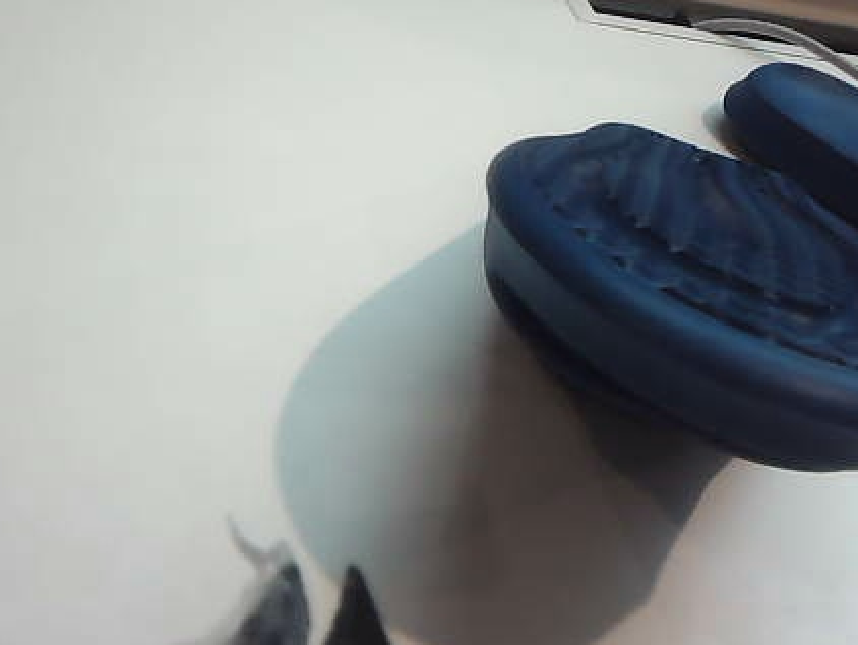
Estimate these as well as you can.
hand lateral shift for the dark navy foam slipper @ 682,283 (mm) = right: 63
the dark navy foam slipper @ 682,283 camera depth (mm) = 183
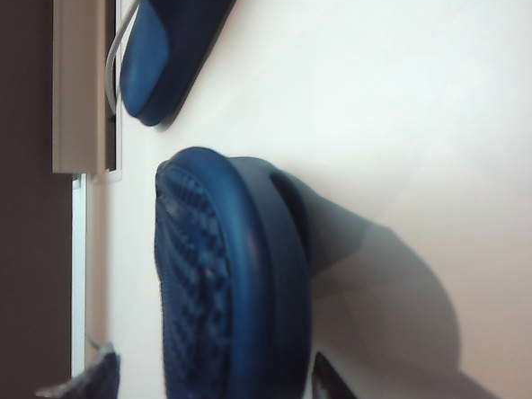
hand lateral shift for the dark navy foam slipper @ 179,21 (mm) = left: 46
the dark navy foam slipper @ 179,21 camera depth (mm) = 295
